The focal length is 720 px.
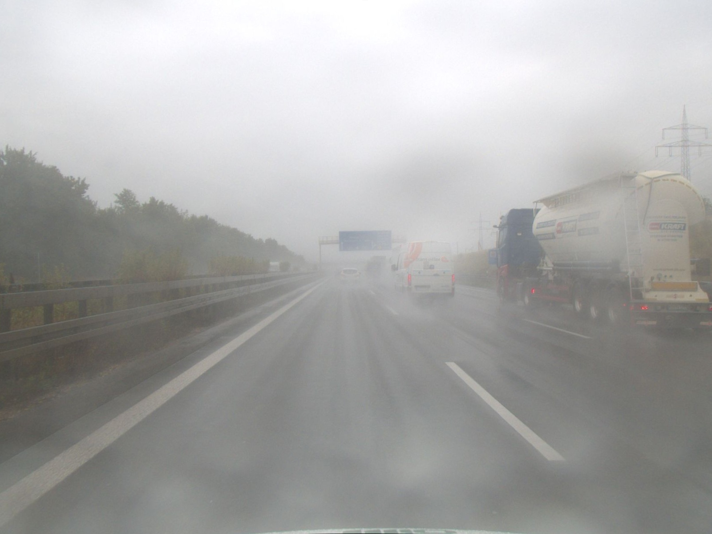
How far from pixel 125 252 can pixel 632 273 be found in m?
11.2

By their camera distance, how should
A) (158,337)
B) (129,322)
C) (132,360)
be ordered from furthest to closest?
(158,337)
(129,322)
(132,360)

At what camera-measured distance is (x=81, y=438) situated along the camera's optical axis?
6185mm

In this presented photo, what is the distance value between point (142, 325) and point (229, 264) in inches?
412

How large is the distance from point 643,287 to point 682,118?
12.4 feet

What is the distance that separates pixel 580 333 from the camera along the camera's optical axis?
16.7m

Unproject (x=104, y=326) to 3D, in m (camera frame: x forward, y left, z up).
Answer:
(11.43, 3.98, -0.89)

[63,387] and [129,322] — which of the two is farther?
[129,322]

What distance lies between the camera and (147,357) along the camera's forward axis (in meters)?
12.6

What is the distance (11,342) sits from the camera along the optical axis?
27.1ft

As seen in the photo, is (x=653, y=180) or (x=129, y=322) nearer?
(x=129, y=322)

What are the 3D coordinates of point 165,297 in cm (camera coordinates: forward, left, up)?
(1616, 428, -66)

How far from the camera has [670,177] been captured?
15.2 meters

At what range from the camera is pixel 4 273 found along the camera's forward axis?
1466 centimetres

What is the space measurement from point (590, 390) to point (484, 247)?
57.3m

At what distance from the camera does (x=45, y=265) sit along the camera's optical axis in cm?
1747

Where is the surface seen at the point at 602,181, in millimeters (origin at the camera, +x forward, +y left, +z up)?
(17041, -5867, 1944)

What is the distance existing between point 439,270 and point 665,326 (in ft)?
43.1

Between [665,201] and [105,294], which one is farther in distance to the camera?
[665,201]

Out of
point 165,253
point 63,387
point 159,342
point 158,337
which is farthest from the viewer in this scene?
point 165,253

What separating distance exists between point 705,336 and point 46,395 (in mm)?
13664

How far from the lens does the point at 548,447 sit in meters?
6.13

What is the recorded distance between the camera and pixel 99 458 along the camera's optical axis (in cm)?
585
